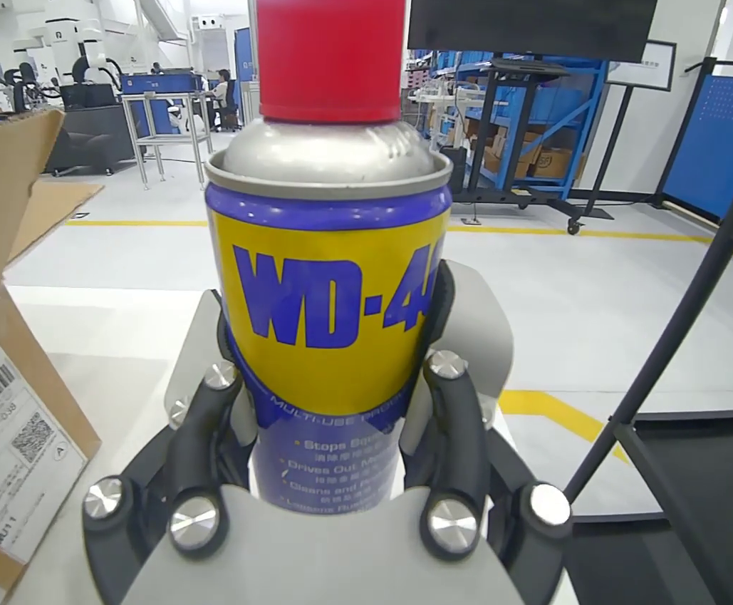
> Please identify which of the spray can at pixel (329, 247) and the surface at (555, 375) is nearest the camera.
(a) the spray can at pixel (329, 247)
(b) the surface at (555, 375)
a
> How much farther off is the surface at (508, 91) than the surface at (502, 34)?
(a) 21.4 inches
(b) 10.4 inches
a
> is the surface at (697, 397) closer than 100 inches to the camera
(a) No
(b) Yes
b
